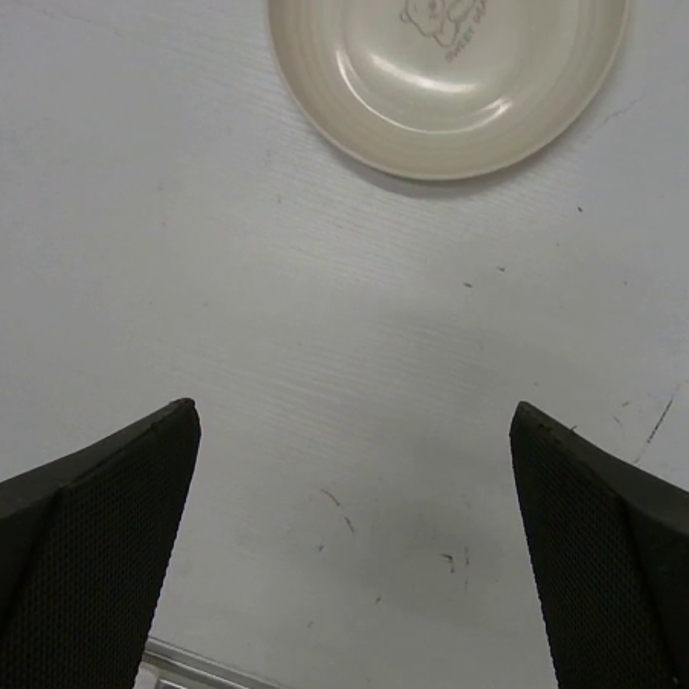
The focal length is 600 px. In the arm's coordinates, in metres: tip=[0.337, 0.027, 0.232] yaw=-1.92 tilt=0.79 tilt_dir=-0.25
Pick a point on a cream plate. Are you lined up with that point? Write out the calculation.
Cream plate: at (433, 75)
Spot straight below the gripper: (405, 337)
Gap right in the picture ≈ 0.017 m
Gap up in the picture ≈ 0.156 m
Picture right, in the arm's axes = (cos(yaw), sin(yaw)) = (cos(-1.92), sin(-1.92)) = (-0.342, -0.940)
Picture up, in the arm's axes = (-sin(yaw), cos(yaw)) = (0.940, -0.342)
Move = gap right × picture right + gap up × picture up = 0.017 × (-0.342, -0.940) + 0.156 × (0.940, -0.342) = (0.141, -0.069) m
Target = tip + move = (0.337, 0.027) + (0.141, -0.069) = (0.478, -0.042) m
Distance to move = √(0.141² + (-0.069)²) = 0.157 m
Lined up (within 0.02 m)? 0.157 ≥ 0.02, so no
